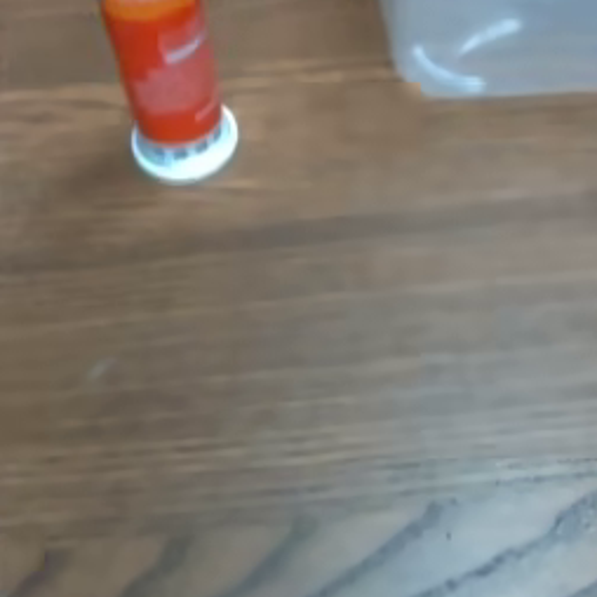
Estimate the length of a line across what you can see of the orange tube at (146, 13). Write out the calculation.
Physical span: about 2.6 cm
Edges: (104, 24), (200, 0)
Apparent span = sqrt((200 - 104)^2 + (24 - 0)^2) = 99 px
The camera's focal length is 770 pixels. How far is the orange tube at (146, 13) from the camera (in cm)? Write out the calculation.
Depth = focal length * physical span / apparent span = 770 * 2.6 / 99 = 20.2 cm
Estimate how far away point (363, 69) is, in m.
0.271
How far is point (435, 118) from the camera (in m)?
0.257
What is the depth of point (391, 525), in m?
0.186
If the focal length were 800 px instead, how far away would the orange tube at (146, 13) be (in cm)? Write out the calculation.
Depth = focal length * physical span / apparent span = 800 * 2.6 / 99 = 21.0 cm
